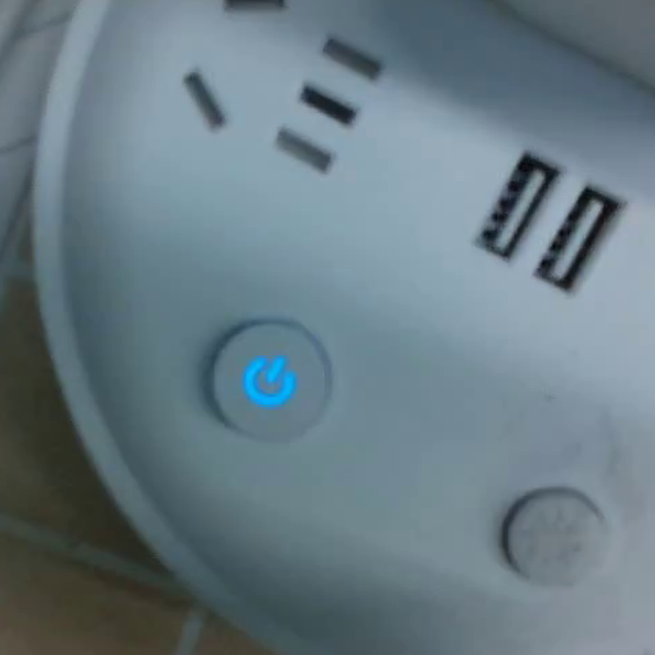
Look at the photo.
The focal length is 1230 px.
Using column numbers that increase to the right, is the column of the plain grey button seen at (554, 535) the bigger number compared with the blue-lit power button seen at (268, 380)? yes
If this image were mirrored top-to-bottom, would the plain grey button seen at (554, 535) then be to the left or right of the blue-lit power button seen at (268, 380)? right
